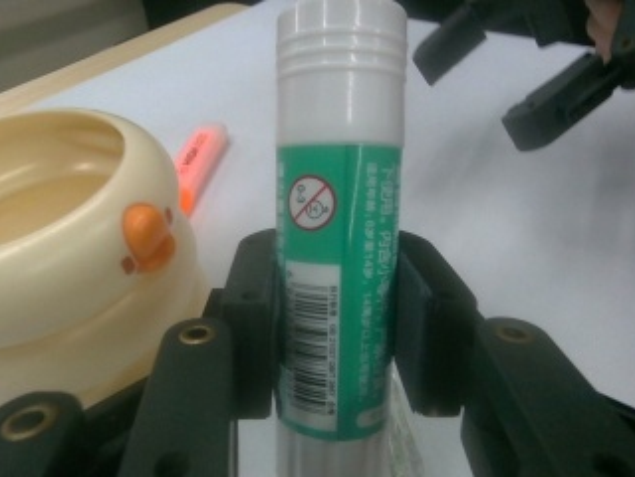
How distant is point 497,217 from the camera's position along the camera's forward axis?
0.26 meters

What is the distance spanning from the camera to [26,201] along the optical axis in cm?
17.4

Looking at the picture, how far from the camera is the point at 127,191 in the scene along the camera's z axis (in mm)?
127

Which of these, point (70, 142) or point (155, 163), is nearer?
point (155, 163)

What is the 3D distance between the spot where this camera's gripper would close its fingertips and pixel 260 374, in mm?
46

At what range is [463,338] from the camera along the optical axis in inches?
2.81

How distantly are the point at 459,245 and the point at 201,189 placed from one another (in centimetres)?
16.4

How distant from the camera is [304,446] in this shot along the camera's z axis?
88 mm

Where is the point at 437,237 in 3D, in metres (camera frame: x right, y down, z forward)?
(0.068, -0.001, 0.250)

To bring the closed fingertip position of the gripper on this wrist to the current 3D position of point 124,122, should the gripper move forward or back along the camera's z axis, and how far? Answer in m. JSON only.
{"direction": "forward", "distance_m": 0.039}

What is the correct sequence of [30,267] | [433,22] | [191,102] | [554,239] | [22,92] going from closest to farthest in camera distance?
1. [30,267]
2. [554,239]
3. [191,102]
4. [22,92]
5. [433,22]

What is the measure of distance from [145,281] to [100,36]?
5.774 ft

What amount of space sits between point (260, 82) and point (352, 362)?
0.36 metres

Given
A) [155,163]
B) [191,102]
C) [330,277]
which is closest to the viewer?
[330,277]

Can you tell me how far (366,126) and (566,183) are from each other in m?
0.26

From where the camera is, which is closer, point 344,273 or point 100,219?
point 344,273

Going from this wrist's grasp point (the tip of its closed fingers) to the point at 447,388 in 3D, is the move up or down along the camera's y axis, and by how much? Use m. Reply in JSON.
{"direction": "down", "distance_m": 0.018}

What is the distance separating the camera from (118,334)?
5.38 inches

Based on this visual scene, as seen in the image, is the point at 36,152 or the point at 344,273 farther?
the point at 36,152

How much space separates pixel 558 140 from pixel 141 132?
0.958ft

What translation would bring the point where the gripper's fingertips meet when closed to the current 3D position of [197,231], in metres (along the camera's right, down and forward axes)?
(-0.074, -0.012, 0.139)

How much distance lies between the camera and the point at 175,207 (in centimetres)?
14.6

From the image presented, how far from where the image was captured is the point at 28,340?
12.2 cm

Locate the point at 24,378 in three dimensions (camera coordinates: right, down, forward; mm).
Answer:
(-93, 44, 130)

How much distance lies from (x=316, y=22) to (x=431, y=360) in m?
0.06

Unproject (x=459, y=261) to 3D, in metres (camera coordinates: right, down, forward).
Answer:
(0.076, 0.012, 0.238)

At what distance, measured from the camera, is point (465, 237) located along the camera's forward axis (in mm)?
250
